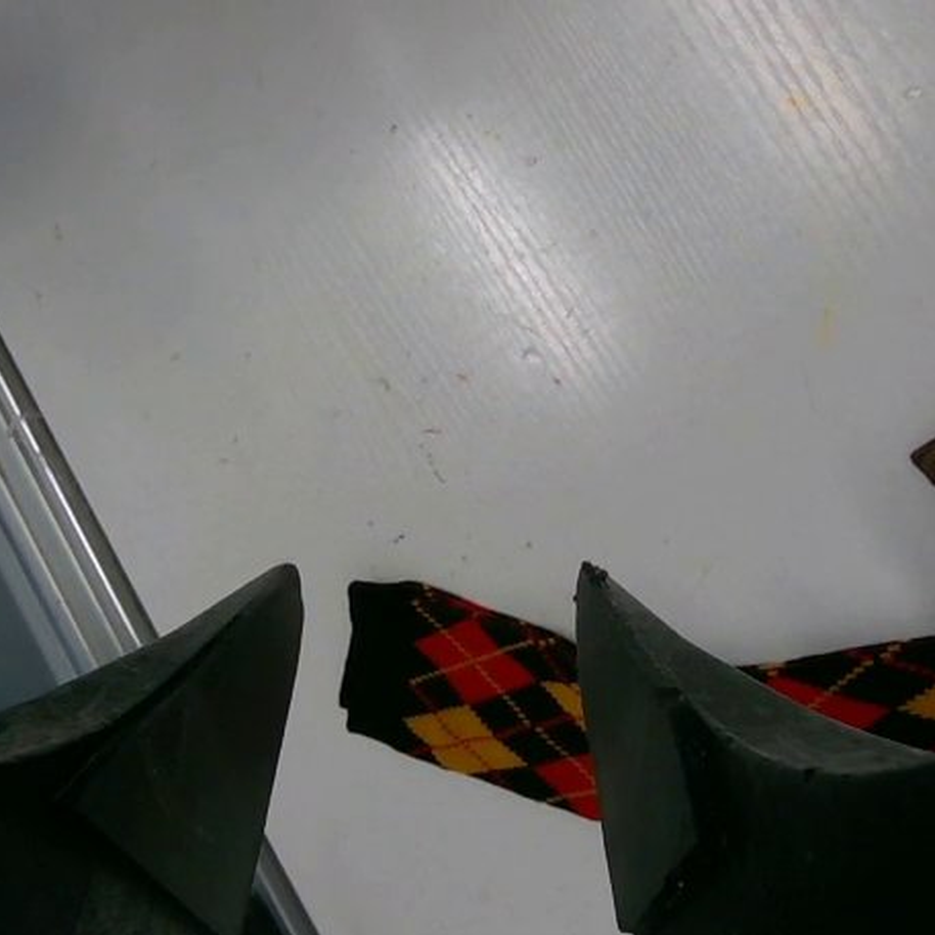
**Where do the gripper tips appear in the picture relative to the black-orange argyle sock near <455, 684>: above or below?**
above

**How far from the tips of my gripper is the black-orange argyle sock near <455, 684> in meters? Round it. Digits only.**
0.21

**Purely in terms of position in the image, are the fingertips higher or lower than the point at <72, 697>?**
higher

